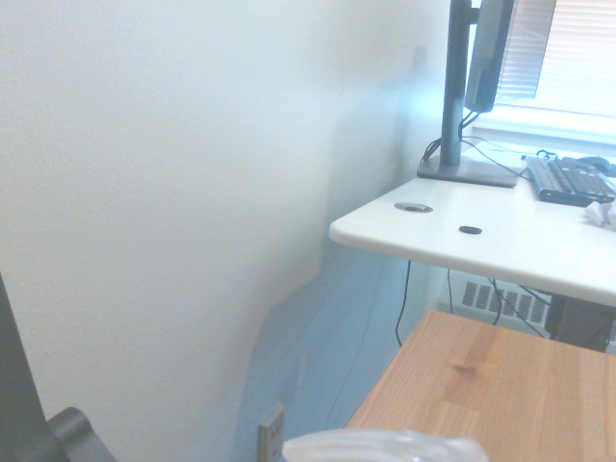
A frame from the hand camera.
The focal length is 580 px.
Input: Next, the distance between the spot at pixel <141, 82> and the white desk located at <481, 231>. Report lengths in m. Use a full sentence.
Output: The straight-line distance between the spot at pixel <141, 82> and the white desk located at <481, 231> is 0.625 m.
Input: Next, the distance between the spot at pixel <159, 180> and the spot at pixel <296, 222>. Report lengths in m. Use a full sentence.
Output: The straight-line distance between the spot at pixel <159, 180> and the spot at pixel <296, 222> is 0.382 m.
Input: Next, the distance between the spot at pixel <441, 291> and the spot at pixel <246, 77>. Report lengths in m. Use a full sentence.
Output: The straight-line distance between the spot at pixel <441, 291> and the spot at pixel <246, 77> is 1.848 m.
Input: Next, the distance between the spot at pixel <310, 303> and the spot at pixel <546, 341>. Report lengths in m. Use a full sentence.
Output: The straight-line distance between the spot at pixel <310, 303> and the spot at pixel <546, 341> is 0.555 m.
Input: Estimate how far from the lens the spot at pixel <296, 222> is. Report lengths in m. Use a full sentence.
Output: The spot at pixel <296, 222> appears at a camera distance of 0.991 m.
